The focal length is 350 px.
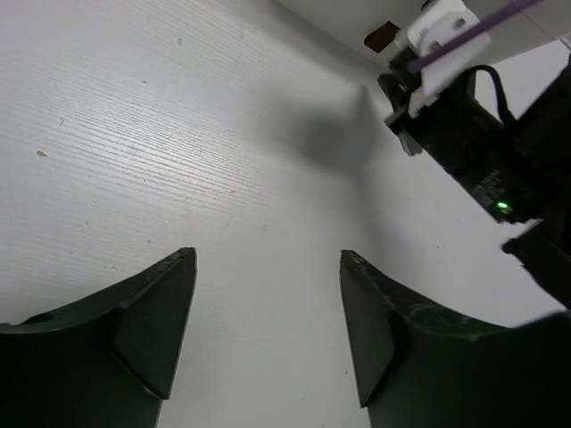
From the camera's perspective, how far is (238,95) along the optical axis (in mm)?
344

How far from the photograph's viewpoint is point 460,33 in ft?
0.732

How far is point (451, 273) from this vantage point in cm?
49.6

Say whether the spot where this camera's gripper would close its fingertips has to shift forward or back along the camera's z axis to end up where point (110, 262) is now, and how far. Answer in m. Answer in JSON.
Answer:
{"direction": "forward", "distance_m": 0.142}

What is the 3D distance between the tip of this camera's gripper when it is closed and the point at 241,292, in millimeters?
207

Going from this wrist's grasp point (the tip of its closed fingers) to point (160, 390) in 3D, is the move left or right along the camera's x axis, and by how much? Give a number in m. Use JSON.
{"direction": "left", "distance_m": 0.031}

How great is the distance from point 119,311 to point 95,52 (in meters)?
0.281

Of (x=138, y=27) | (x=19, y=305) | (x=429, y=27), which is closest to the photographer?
(x=429, y=27)

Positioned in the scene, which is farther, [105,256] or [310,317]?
[310,317]

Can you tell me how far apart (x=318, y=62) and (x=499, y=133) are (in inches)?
8.11

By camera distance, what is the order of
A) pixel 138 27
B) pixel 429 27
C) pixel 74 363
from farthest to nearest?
pixel 138 27
pixel 429 27
pixel 74 363

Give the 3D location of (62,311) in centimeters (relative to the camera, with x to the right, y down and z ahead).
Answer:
(-4.9, 2.1, 7.9)

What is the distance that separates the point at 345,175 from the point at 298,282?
0.442ft

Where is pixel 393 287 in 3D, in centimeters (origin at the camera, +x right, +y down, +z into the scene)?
(3.2, 2.0, 9.8)

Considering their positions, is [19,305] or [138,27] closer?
[19,305]

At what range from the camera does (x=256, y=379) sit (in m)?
0.353

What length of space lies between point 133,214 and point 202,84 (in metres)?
0.136

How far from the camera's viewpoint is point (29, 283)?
0.265 metres

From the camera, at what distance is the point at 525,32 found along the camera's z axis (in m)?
0.330

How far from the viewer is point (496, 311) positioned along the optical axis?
546mm

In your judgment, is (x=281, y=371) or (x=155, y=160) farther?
(x=281, y=371)

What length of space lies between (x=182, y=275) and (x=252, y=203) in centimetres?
22.3

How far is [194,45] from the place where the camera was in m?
0.323

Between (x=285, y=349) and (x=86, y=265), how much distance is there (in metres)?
0.210

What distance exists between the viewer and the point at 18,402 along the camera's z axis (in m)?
0.055

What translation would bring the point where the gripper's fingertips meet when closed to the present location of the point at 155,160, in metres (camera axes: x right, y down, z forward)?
(-0.103, -0.067, 0.158)

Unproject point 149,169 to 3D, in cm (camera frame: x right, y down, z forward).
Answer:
(-11.3, -4.2, 30.5)
